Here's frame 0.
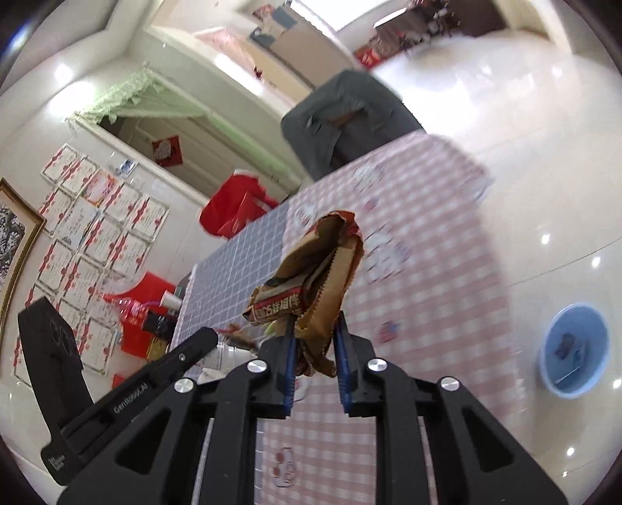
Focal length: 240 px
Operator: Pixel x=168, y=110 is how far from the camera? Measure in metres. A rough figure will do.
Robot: 1.4
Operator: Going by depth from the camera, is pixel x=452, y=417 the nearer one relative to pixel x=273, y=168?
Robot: yes
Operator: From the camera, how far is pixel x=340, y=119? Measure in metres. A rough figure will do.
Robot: 0.9
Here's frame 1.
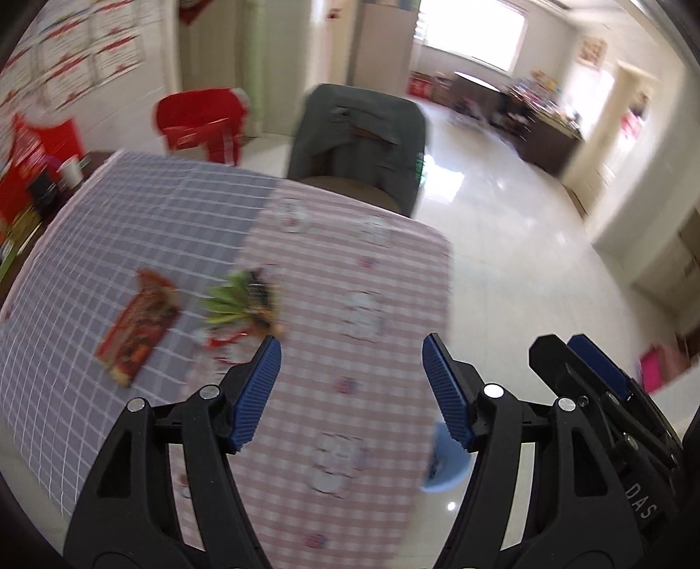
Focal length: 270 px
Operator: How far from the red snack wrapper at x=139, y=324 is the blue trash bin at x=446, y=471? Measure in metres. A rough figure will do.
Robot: 0.9
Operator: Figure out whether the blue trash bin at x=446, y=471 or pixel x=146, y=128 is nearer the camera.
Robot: blue trash bin at x=446, y=471
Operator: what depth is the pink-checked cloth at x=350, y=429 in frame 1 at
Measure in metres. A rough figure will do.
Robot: 0.3
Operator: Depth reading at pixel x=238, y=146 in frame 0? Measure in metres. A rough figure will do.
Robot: 2.1
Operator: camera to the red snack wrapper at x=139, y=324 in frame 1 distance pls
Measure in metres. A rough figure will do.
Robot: 0.3
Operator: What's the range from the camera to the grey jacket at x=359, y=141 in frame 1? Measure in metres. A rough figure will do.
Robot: 1.0
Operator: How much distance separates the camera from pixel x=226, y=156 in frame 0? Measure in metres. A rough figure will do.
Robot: 2.1
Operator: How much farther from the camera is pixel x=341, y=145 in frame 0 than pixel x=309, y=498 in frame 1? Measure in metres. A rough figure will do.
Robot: 0.8
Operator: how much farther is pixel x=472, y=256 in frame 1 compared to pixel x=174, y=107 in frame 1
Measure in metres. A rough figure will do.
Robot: 0.8
